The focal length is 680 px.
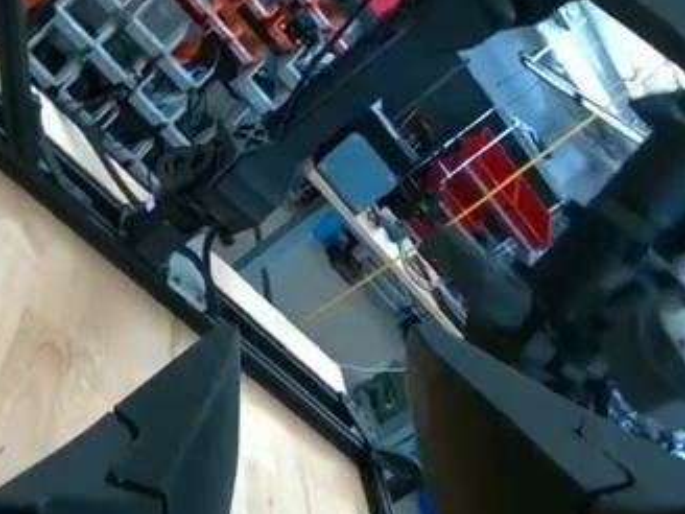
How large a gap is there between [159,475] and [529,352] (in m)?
0.314

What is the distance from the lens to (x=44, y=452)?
38.8 cm

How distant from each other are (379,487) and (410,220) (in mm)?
2320

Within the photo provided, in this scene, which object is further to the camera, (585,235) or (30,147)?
(30,147)

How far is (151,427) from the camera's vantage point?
6.8 centimetres

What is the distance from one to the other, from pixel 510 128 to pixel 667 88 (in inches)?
166.34

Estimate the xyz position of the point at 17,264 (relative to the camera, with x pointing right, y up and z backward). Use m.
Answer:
(-0.239, -0.006, -0.472)

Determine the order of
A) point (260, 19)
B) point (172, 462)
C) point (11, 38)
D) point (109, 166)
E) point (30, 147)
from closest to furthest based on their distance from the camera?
point (172, 462)
point (11, 38)
point (30, 147)
point (109, 166)
point (260, 19)

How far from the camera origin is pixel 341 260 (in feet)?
14.696

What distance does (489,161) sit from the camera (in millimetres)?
4453

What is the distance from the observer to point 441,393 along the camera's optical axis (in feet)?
0.300

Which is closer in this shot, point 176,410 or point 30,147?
point 176,410

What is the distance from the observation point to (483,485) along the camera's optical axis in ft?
0.266

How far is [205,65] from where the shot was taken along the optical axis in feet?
7.177

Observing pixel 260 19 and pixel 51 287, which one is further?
pixel 260 19

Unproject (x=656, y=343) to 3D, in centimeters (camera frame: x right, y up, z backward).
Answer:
(14.2, -3.9, -33.0)

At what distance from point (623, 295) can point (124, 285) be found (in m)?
0.408

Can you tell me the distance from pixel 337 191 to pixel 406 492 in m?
1.540

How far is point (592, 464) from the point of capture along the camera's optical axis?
6.6cm

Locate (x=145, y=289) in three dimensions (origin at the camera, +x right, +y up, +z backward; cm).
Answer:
(-18.4, -3.0, -61.1)

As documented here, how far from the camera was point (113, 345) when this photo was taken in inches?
20.29

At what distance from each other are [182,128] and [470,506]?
2.276 metres

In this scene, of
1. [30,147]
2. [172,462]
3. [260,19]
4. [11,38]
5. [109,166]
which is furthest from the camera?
[260,19]
